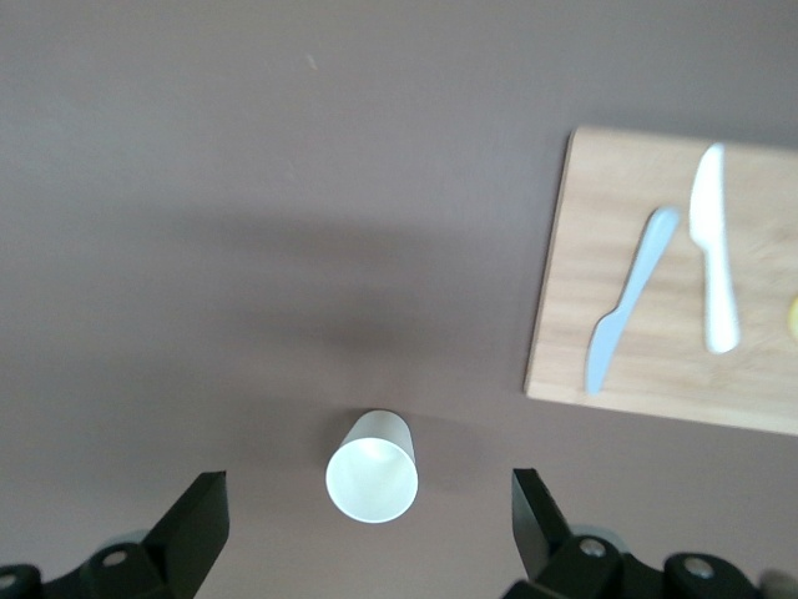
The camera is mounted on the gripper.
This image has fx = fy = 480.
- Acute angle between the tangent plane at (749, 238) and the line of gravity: 89 deg
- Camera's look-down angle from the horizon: 79 deg
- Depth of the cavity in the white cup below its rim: 7.2 cm
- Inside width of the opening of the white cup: 7.1 cm
